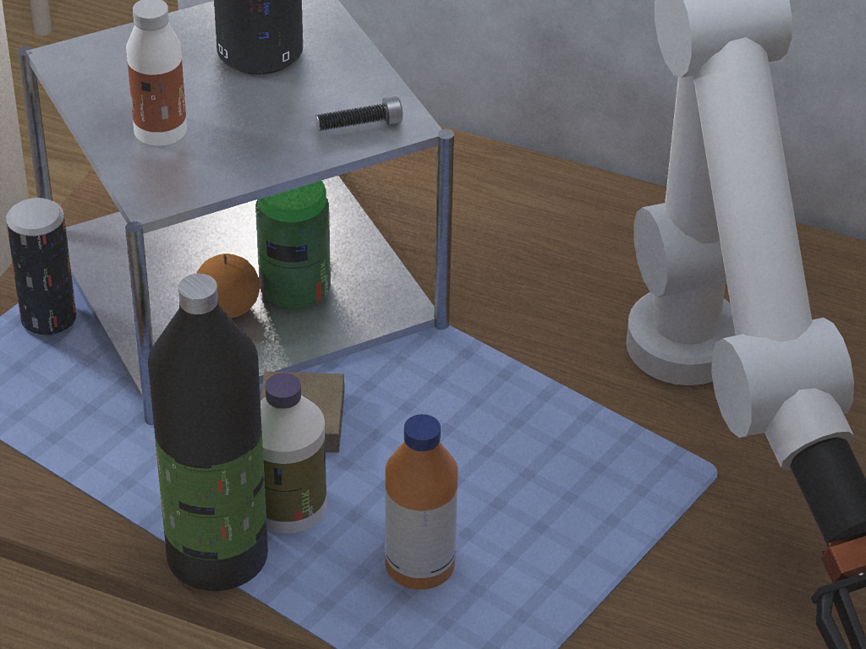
1. camera to the bottle seen at column 156, row 76 distance pls
A. 198cm
B. 118cm
A
2. From the camera, how far is the can seen at column 41, row 266?
A. 30cm
B. 213cm
C. 110cm
D. 57cm
B
3. Give me the range from the camera to the jar seen at column 294, row 246.
A. 410cm
B. 215cm
B
4. Quick one: depth of the point at column 282, row 228?
A. 214cm
B. 61cm
C. 114cm
A
